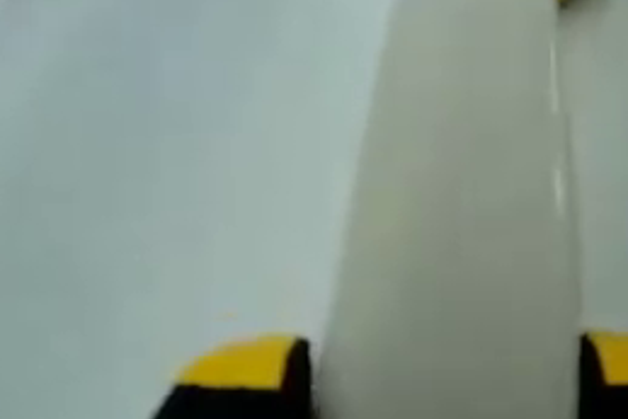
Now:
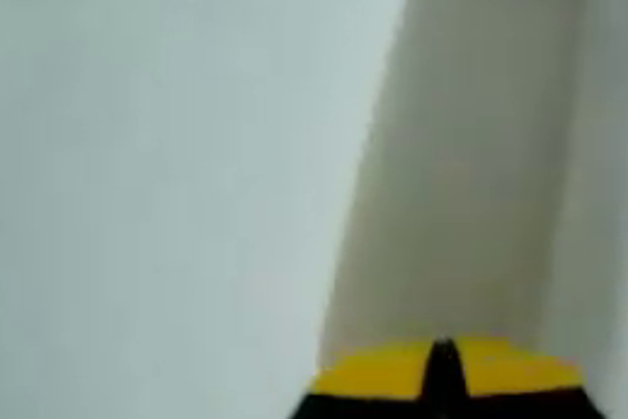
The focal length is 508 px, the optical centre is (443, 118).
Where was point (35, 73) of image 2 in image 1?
[49, 228]
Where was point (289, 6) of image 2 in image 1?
[315, 169]
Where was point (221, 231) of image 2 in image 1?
hidden
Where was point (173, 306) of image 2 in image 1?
out of view
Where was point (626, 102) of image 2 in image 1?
out of view
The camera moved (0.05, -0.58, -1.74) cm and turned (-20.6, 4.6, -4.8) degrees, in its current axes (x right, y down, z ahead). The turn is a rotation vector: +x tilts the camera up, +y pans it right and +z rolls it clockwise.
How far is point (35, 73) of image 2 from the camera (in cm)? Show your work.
In image 1: (49, 228)
Lens distortion: too large to triangulate
Estimated depth: about 16.7 cm
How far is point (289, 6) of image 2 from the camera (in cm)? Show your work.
In image 1: (315, 169)
Lens distortion: too large to triangulate
Estimated depth: about 18.0 cm
